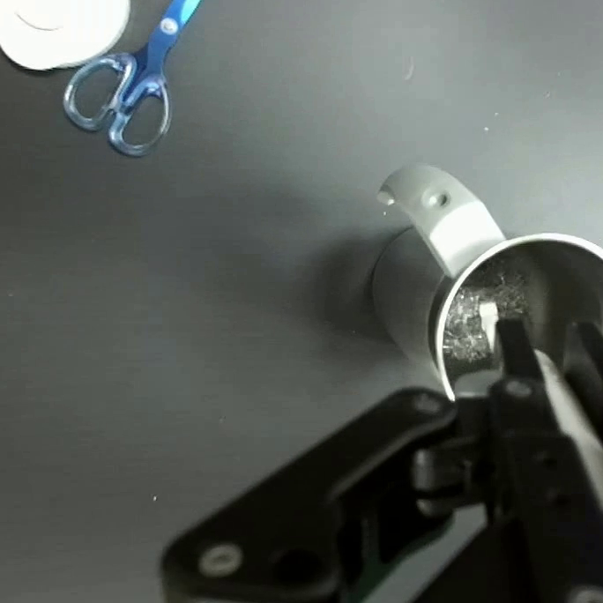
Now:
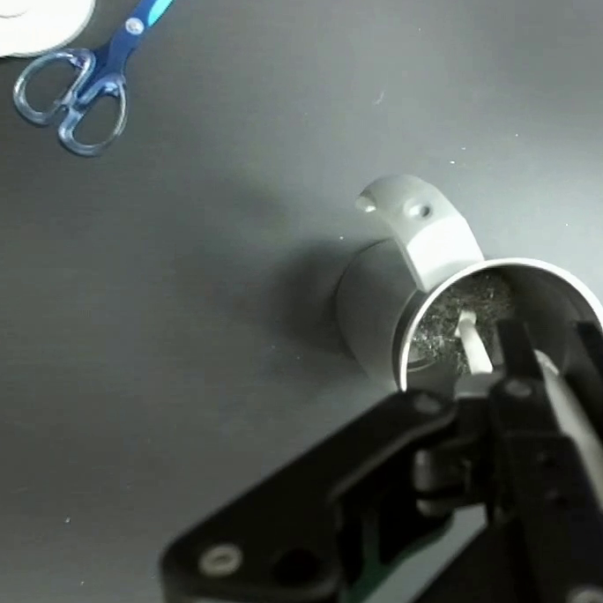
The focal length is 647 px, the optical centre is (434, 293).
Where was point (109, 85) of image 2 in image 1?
[151, 85]
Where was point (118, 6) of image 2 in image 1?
[152, 9]
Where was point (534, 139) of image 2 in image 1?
[565, 98]
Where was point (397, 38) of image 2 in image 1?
[420, 10]
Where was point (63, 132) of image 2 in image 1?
[113, 135]
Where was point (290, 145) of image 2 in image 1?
[326, 127]
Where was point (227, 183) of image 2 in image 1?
[269, 170]
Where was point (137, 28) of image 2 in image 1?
[172, 28]
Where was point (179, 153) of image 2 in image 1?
[221, 145]
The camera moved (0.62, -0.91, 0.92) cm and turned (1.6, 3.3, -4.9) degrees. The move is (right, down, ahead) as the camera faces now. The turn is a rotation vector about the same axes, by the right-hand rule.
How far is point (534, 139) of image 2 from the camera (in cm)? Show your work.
In image 1: (565, 98)
Lens distortion: small
With the camera's turn undone = (565, 98) rotated by (-1.6, -3.3, 4.9) degrees = (541, 130)
Disparity in y = 130 − 139 = -9 px, too small to triangulate
Estimated depth ≈ 47.7 cm
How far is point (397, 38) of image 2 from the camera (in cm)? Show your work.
In image 1: (420, 10)
Lens distortion: small
With the camera's turn undone = (420, 10) rotated by (-1.6, -3.3, 4.9) degrees = (406, 29)
Disparity in x = 406 − 397 = 9 px, too small to triangulate
Estimated depth ≈ 44.9 cm
